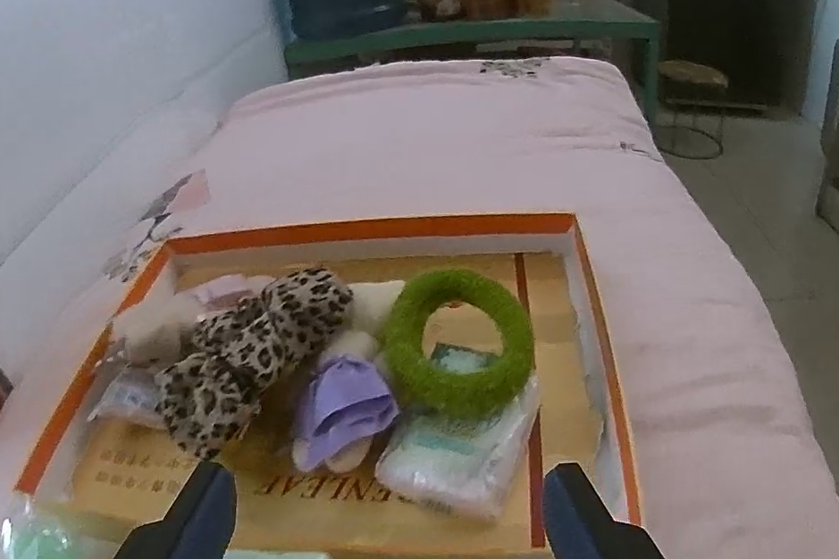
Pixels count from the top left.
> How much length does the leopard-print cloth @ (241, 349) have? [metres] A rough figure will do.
Maybe 0.11 m.
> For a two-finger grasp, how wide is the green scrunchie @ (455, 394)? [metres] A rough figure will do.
Around 0.07 m across.
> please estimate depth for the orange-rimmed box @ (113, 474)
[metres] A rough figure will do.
Depth: 0.27 m.
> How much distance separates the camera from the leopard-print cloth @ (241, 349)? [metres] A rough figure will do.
Roughly 0.25 m from the viewpoint.
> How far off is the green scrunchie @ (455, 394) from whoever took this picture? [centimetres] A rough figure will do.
It's about 23 cm away.
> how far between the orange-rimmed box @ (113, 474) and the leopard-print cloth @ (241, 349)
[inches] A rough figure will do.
Best guess: 4 in.
